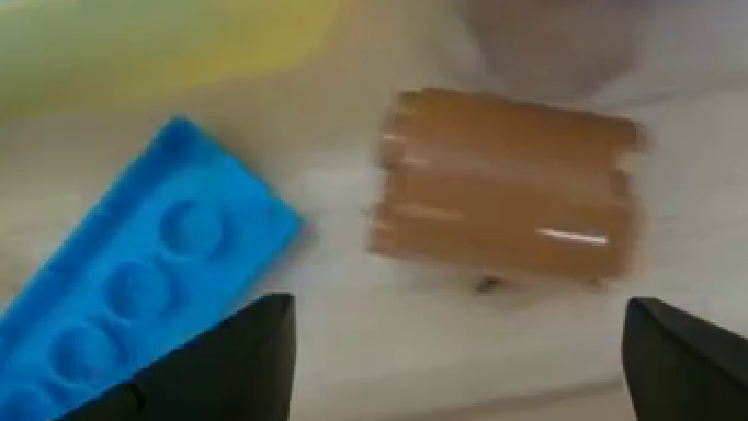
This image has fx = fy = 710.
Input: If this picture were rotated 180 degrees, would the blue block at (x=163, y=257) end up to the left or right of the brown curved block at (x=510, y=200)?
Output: right
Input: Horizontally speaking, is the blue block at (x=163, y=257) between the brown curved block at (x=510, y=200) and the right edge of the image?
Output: no
